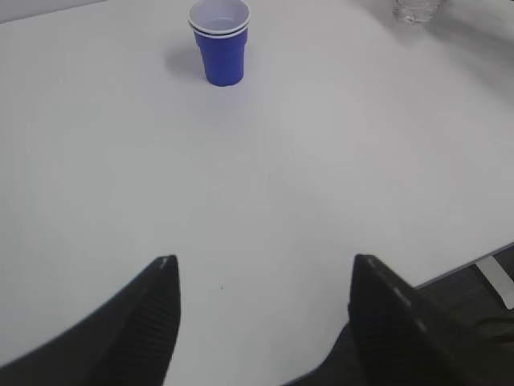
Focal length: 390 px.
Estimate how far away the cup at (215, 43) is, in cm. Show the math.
Real size ≈ 5.8 cm
Edge pixels: (196, 43), (246, 43)
Apparent size = 246 − 196 = 50 px
Depth = focal length × real size / apparent size = 390 × 5.8 / 50 = 45.2 cm
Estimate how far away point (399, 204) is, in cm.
40.9
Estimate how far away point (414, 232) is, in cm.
39.2
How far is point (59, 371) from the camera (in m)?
0.065
